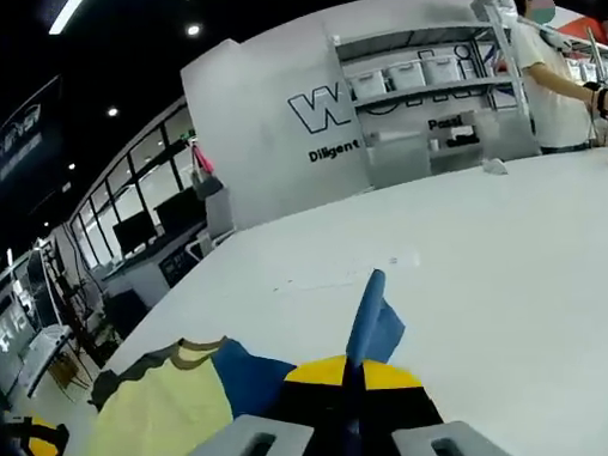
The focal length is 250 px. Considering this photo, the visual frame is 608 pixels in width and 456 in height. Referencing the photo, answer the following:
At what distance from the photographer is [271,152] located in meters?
2.650

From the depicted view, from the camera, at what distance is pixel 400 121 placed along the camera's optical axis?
227.9 cm

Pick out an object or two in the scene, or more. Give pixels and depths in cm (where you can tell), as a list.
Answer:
- yellow shirt [150, 423]
- blue sleeve [369, 309]: 13.1 cm

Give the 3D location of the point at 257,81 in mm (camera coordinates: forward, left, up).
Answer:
(2428, 570, 1596)

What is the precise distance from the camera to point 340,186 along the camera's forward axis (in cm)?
262.3

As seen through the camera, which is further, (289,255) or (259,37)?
(259,37)

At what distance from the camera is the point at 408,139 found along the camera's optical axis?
1679mm

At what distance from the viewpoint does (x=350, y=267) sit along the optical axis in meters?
0.455

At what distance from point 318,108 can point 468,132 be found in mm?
1501

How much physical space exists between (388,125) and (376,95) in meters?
0.647

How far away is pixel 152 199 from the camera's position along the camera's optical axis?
3760mm

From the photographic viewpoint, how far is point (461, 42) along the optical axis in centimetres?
181.4

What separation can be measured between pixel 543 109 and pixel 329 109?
203.6cm

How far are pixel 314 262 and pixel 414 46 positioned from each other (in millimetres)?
2645

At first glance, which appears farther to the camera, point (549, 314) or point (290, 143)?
point (290, 143)

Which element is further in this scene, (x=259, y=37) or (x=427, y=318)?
(x=259, y=37)

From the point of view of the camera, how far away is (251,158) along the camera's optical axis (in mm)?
2696

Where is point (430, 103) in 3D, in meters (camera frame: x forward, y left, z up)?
(2.146, -1.235, 1.322)
